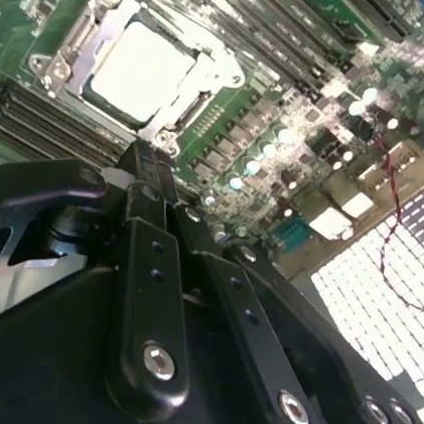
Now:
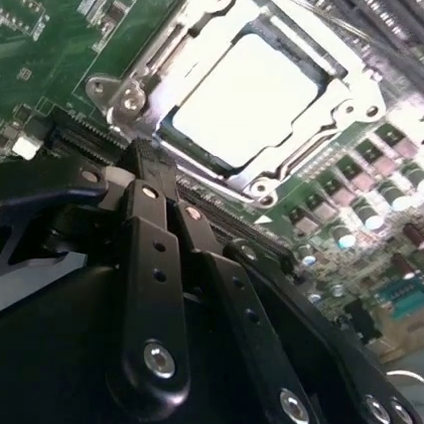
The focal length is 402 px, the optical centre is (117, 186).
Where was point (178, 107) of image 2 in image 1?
[93, 75]
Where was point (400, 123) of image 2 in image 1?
[259, 89]
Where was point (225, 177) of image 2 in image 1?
[136, 131]
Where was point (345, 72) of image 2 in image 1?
[210, 50]
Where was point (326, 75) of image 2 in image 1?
[196, 51]
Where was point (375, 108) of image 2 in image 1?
[238, 77]
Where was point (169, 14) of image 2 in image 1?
[82, 9]
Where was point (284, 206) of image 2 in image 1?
[186, 156]
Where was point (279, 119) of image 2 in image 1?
[167, 84]
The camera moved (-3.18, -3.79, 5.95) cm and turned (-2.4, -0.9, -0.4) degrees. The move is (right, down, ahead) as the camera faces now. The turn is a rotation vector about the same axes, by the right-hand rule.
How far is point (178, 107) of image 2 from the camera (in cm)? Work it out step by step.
Same point in image 1: (93, 75)
Lens distortion: small
Corrected for the turn = (93, 75) rotated by (2.4, 0.9, 0.4) degrees = (100, 57)
Shift in x = 100 - 178 = -78 px
Pixels from centre = 100 - 117 = -17 px
Depth = (focal length · move right - pixels from centre · move ahead) / shift = (402 · (-3.18) - (-17) · 5.95) / (-78) = (-1278.36 - (-101.15)) / (-78) = -1177.21 / (-78) = 15.1 cm
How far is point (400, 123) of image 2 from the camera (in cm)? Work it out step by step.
Same point in image 1: (259, 89)
Lens distortion: small
Corrected for the turn = (259, 89) rotated by (2.4, 0.9, 0.4) degrees = (269, 71)
Shift in x = 269 - 400 = -131 px
Pixels from centre = 269 - 117 = 152 px
Depth = (focal length · move right - pixels from centre · move ahead) / shift = (402 · (-3.18) - 152 · 5.95) / (-131) = (-1278.36 - 904.4) / (-131) = -2182.76 / (-131) = 16.7 cm
